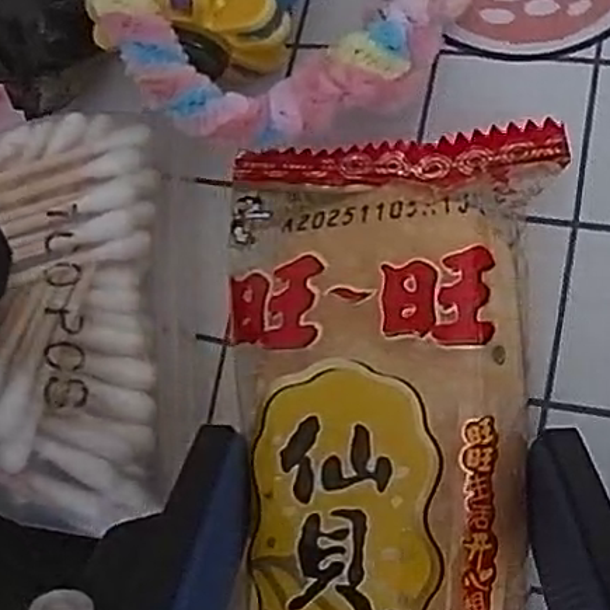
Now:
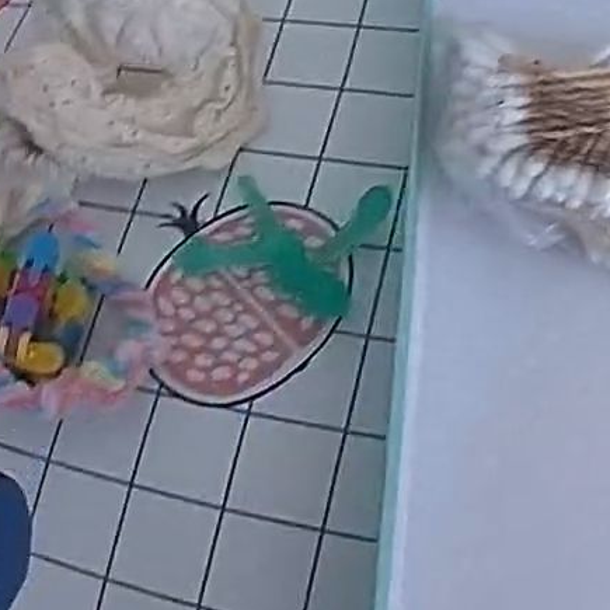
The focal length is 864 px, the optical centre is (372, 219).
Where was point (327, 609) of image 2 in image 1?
out of view
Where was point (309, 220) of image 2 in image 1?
out of view
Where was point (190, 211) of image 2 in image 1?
out of view
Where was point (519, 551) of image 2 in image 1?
out of view
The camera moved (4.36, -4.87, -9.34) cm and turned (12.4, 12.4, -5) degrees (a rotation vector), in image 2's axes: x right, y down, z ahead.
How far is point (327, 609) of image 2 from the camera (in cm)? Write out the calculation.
Match in image 1: out of view, so can't triangulate
Depth ~ 21.4 cm
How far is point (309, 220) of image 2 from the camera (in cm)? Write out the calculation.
Match in image 1: out of view, so can't triangulate
Depth ~ 27.3 cm
